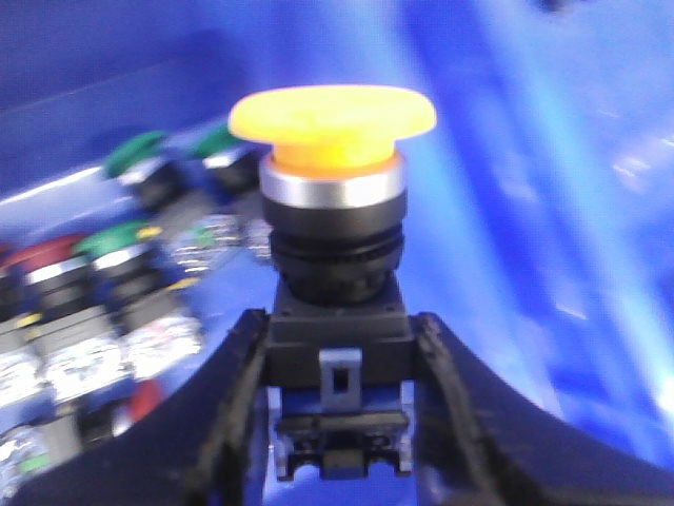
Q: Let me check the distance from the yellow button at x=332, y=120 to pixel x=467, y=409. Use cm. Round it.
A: 5 cm
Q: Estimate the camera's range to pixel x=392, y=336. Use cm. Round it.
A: 10 cm
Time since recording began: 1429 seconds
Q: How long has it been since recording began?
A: 1429 seconds
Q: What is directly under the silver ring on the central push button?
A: A black cylindrical section is directly under the silver ring.
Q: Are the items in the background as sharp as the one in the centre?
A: No, the background items are blurrier than the one in the centre.
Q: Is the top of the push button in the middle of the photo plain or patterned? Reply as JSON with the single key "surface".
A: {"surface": "plain"}
